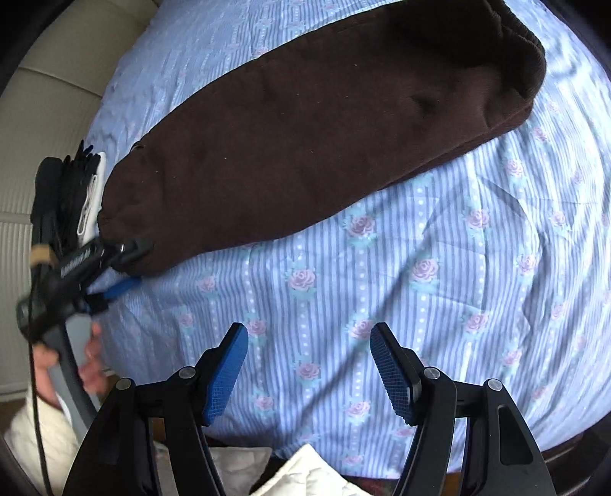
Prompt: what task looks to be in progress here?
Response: Someone seems to be handling or folding a dark brown piece of fabric with hand-held grippers.

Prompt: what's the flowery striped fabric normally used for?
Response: It's normally used as bedding to cover a mattress.

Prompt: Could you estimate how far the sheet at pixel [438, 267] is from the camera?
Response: 0.170 m

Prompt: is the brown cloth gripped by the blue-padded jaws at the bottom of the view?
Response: No, those jaws are open and not holding the brown cloth.

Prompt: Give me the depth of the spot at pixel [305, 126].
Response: 0.187 m

